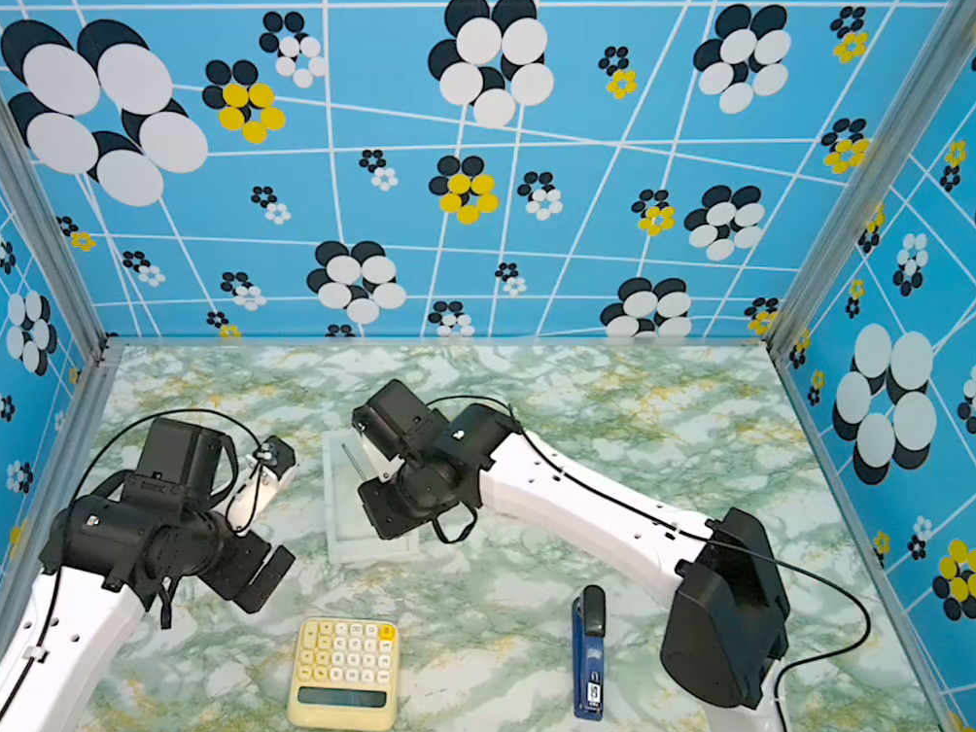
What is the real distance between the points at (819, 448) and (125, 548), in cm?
108.1
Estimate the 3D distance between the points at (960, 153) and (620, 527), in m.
0.738
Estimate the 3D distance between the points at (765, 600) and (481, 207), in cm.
71.6
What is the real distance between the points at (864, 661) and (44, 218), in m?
1.251
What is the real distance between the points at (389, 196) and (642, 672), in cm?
73.0
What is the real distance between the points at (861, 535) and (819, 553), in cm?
12.5
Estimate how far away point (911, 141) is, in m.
0.937
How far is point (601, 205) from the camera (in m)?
1.072
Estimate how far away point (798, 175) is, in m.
1.022
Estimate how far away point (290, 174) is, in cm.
103.1
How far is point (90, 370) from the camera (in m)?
1.251
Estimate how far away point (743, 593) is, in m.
0.545
